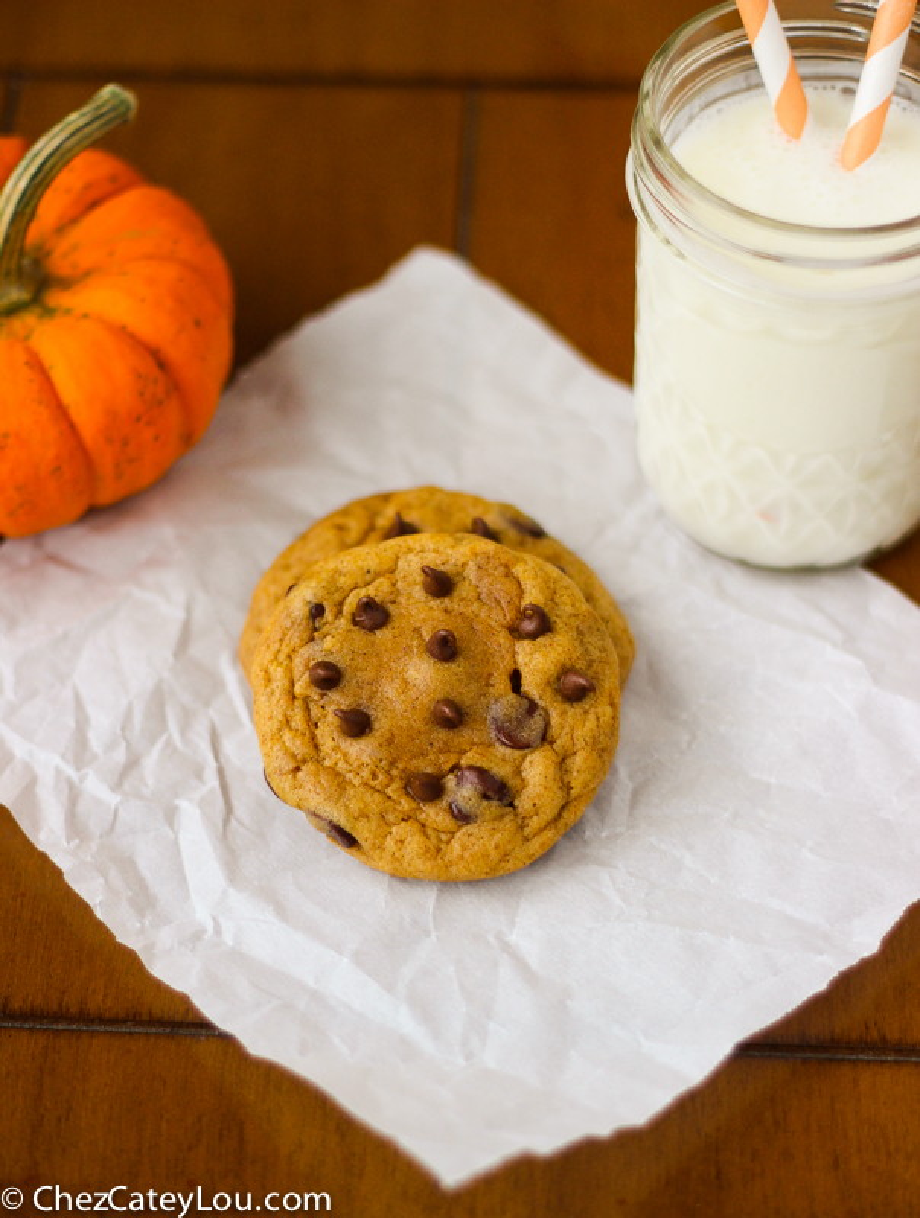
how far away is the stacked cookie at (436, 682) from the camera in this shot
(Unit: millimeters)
It's 352 mm away.

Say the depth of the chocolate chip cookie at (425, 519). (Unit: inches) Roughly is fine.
I'd estimate 15 in.

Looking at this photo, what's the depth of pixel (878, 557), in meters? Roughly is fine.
About 0.40 m.

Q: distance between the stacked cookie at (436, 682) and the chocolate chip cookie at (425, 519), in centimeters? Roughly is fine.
About 5 cm apart.

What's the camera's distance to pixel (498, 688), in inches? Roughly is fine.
Looks like 14 in.

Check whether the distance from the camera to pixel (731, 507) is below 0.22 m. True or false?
false

